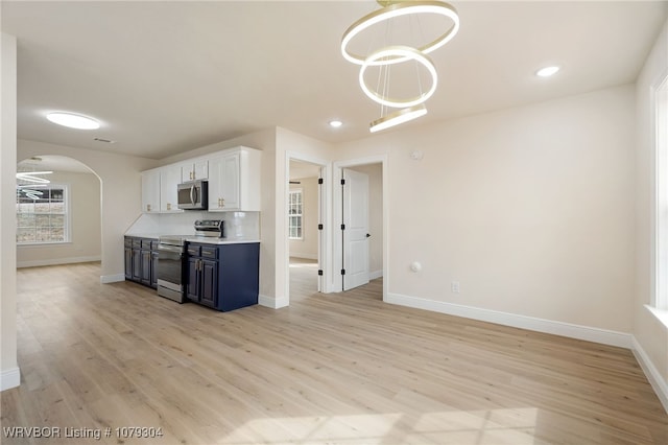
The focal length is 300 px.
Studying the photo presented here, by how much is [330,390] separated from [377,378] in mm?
404

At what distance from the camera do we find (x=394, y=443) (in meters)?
1.68

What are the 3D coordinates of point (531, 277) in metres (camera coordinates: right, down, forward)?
(2.26, 0.62, 3.41)

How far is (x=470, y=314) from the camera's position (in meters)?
3.83

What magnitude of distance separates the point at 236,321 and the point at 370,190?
3.97m

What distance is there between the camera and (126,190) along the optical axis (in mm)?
6254

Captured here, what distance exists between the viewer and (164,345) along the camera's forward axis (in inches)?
118

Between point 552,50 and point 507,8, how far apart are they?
78 centimetres

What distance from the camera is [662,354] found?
6.86 feet

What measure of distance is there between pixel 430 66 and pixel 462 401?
7.06ft

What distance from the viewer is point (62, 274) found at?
274 inches

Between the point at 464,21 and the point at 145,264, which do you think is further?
the point at 145,264

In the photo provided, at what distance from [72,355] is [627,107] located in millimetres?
5772

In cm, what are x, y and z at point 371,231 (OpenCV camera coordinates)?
(82, 20, 660)

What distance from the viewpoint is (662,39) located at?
2.12 metres

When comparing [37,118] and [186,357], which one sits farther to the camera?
[37,118]

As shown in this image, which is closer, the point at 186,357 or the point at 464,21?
the point at 464,21

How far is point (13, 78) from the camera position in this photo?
7.24ft

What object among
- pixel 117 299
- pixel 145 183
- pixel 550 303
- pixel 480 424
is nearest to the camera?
pixel 480 424

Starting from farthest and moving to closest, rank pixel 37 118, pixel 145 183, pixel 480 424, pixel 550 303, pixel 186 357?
pixel 145 183, pixel 37 118, pixel 550 303, pixel 186 357, pixel 480 424

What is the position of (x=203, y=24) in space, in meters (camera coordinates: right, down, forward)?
(-0.91, -1.38, 2.08)

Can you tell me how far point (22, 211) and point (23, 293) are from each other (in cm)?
467

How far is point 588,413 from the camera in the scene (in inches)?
76.5
